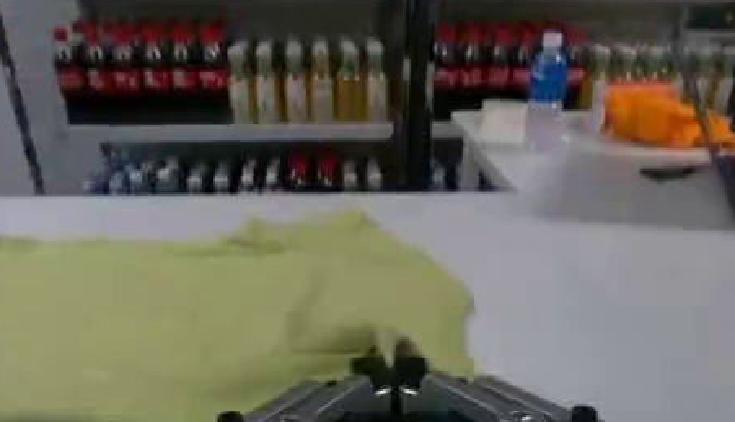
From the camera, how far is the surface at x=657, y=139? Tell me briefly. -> Looks like 3.5 ft.
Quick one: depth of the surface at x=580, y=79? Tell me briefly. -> 4.9 ft or so.
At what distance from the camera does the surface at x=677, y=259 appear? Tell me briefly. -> The depth is 2.0 ft.
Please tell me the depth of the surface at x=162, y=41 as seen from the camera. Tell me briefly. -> The surface at x=162, y=41 sits about 4.7 ft away.
